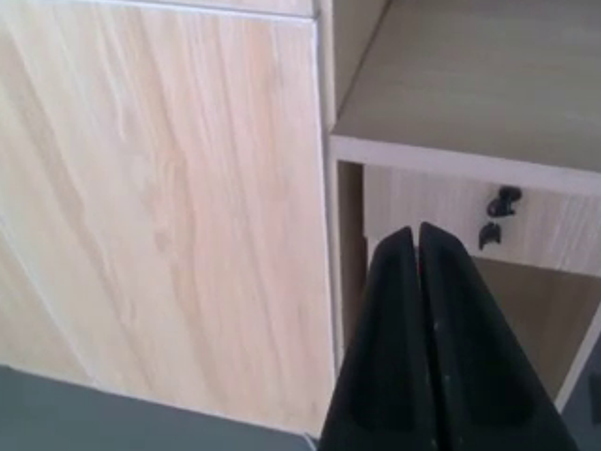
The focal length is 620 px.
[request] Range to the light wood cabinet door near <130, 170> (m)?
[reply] About 0.646 meters
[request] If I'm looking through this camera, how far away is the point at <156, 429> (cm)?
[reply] About 104.6 centimeters
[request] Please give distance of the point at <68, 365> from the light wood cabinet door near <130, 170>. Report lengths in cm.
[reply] About 50.2 centimeters
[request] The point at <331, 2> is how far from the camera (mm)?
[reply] About 481 millimeters
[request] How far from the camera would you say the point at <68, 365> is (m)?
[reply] About 1.011 meters
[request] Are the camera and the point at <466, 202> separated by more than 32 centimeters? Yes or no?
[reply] Yes
